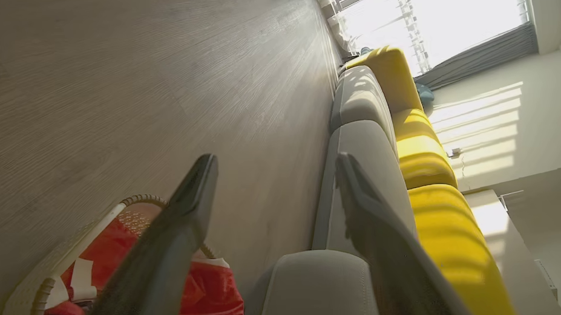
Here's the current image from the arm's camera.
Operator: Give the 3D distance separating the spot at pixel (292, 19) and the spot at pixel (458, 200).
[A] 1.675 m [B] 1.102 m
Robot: A
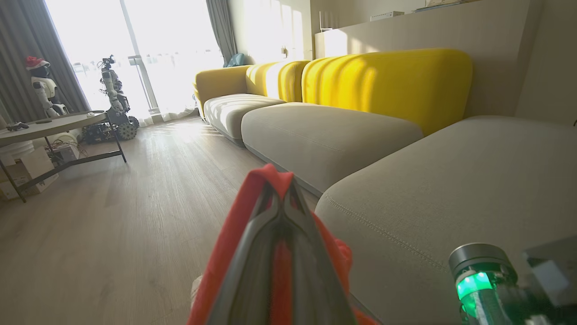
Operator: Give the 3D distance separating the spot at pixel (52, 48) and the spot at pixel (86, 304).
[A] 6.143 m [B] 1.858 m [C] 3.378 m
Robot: C
